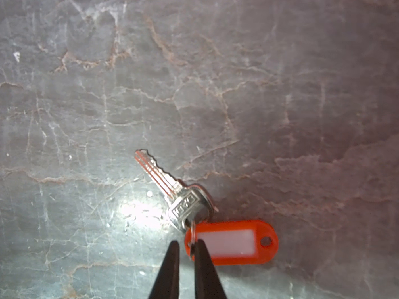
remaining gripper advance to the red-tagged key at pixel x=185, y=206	0.7 in
